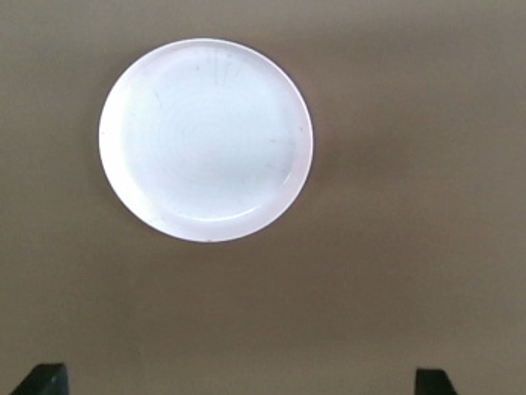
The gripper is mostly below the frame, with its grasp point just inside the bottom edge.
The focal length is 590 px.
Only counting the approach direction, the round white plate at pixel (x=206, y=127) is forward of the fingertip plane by 37 centimetres.
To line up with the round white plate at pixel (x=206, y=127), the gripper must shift left.
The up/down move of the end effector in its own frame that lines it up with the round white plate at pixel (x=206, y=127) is 5 centimetres up.
